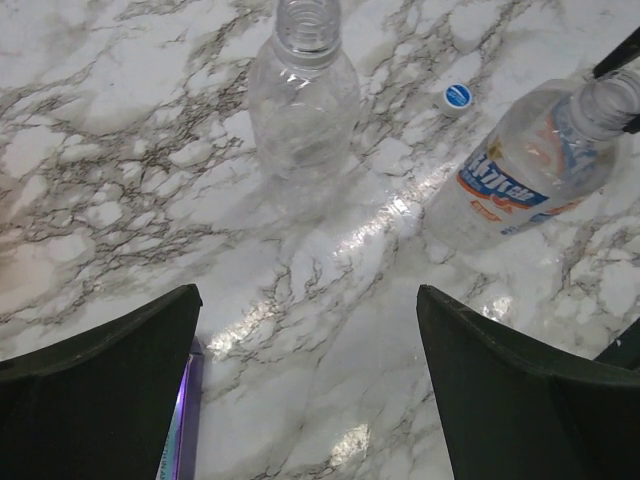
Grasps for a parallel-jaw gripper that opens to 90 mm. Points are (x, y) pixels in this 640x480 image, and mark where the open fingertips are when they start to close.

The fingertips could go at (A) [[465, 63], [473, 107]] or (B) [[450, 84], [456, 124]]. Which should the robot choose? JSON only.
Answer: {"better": "B", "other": "slips"}

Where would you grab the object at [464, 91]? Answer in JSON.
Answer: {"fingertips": [[431, 91], [474, 118]]}

